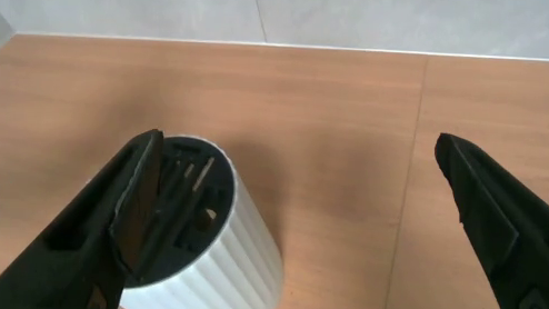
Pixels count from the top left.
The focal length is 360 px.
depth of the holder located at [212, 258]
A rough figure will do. I'd estimate 29 cm.
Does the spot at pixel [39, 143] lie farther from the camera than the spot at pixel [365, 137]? Yes.
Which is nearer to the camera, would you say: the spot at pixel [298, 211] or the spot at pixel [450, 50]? The spot at pixel [298, 211] is closer to the camera.
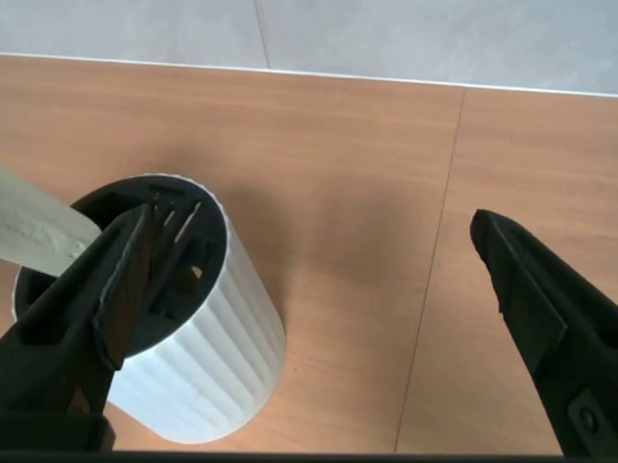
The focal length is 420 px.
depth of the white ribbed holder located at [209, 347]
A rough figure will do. I'd estimate 29 cm.
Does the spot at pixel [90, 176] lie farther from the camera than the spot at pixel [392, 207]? Yes.
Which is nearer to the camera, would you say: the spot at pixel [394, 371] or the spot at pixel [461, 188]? The spot at pixel [394, 371] is closer to the camera.
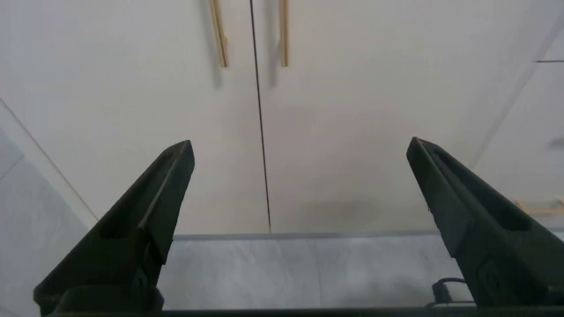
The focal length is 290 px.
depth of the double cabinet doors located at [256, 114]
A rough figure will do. I'd estimate 44 cm.
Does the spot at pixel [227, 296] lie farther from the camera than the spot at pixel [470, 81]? Yes.
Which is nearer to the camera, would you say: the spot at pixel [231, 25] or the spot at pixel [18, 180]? The spot at pixel [231, 25] is closer to the camera.
